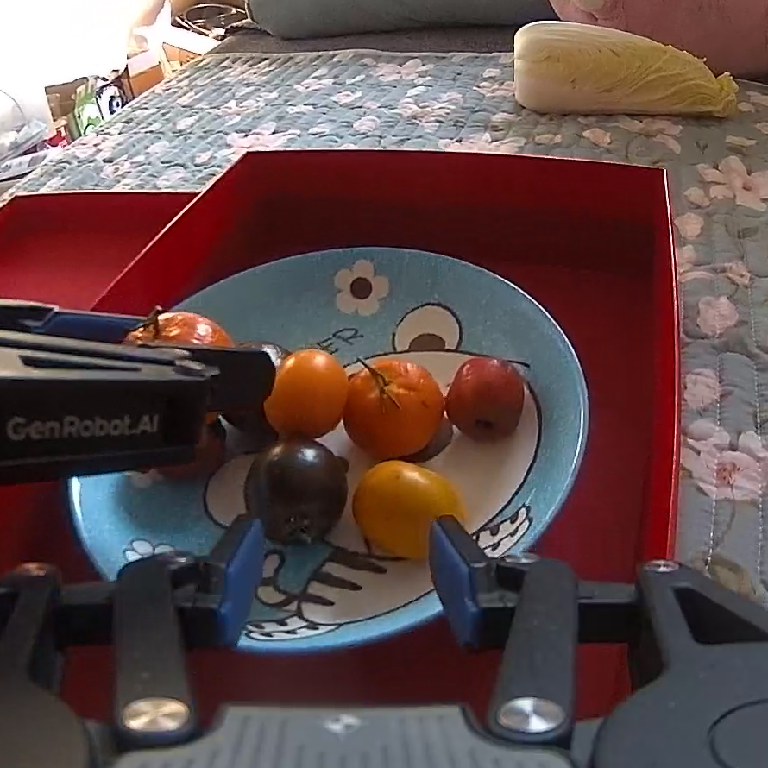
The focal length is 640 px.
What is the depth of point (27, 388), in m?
0.094
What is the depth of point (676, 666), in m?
0.060
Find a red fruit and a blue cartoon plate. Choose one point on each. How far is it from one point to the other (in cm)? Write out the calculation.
Red fruit: at (486, 399), depth ≈ 23.4 cm
Blue cartoon plate: at (428, 309), depth ≈ 29.8 cm
Difference across the image ≈ 4.2 cm
Depth difference = 29.8 − 23.4 = 6.4 cm
Straight-line distance = √(difference across the image² + depth difference²) = √(4.2² + 6.4²) = 7.7 cm
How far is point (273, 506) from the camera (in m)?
0.213
